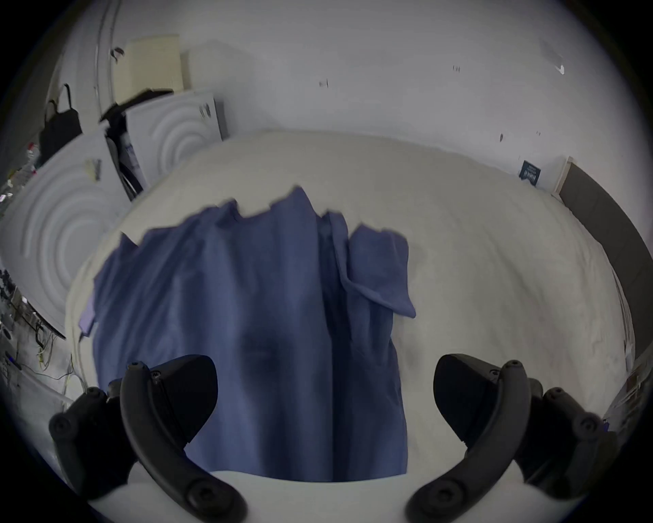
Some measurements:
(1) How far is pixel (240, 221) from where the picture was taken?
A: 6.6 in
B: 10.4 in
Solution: B
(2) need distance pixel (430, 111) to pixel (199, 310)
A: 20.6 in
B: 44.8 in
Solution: B
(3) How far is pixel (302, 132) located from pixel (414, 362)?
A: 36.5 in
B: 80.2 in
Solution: A
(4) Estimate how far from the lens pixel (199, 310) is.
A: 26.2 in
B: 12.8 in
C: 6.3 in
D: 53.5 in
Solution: C
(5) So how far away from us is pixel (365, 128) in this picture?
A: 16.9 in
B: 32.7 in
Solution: B
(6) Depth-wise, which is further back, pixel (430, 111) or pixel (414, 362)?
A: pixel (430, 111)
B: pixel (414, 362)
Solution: A
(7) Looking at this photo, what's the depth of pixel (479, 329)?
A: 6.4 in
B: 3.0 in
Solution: A
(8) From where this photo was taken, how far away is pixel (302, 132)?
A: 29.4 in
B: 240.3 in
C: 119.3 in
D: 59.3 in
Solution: A
